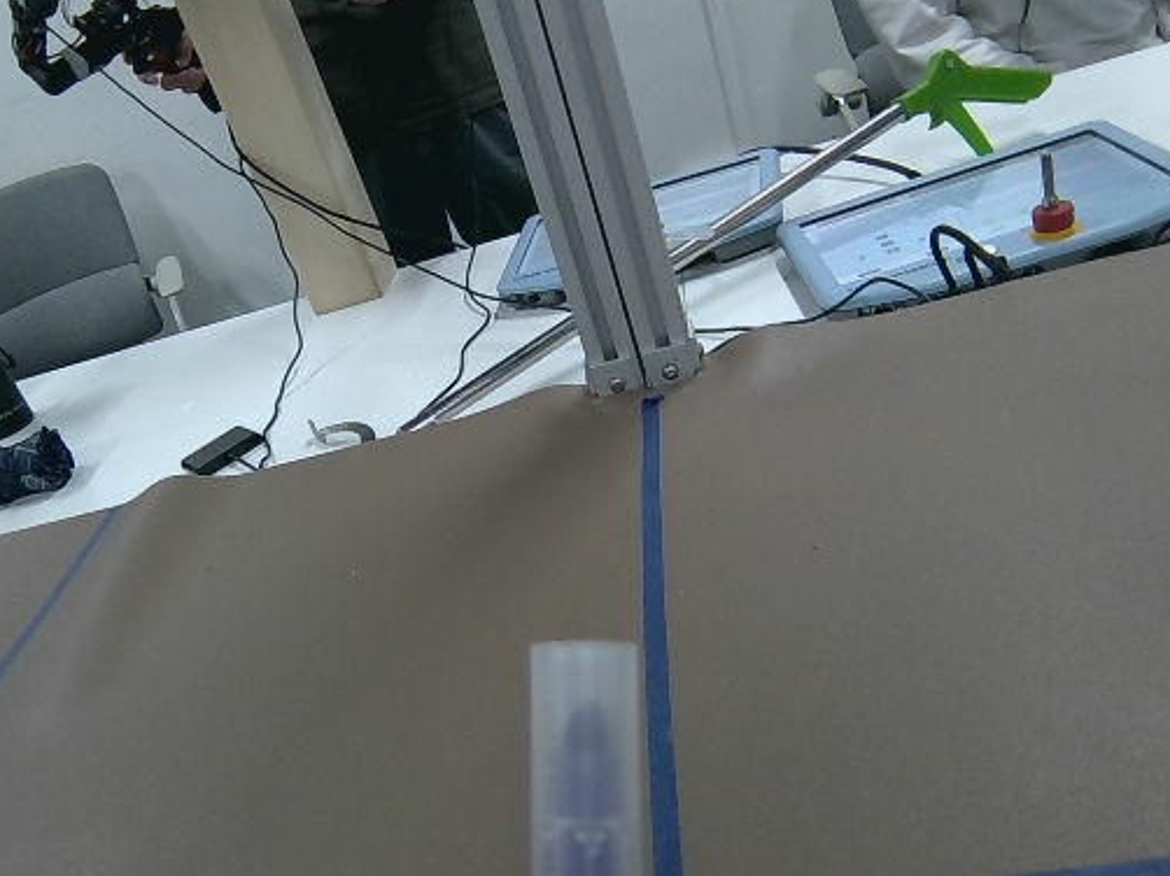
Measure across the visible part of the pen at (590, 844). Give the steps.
True span ≈ 1.5 cm
Edges: (532, 844), (644, 844)
Span in the image = 644 - 532 = 112 px
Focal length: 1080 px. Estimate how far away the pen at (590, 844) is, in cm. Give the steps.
Distance from the camera = focal length · true span / span in the image = 1080 · 1.5 / 112 = 14.5 cm
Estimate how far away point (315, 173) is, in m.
1.251
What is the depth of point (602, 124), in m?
0.575
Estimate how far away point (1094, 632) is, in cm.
39.2
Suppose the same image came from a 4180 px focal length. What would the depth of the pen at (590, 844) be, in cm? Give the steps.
Distance from the camera = focal length · true span / span in the image = 4180 · 1.5 / 112 = 56.0 cm
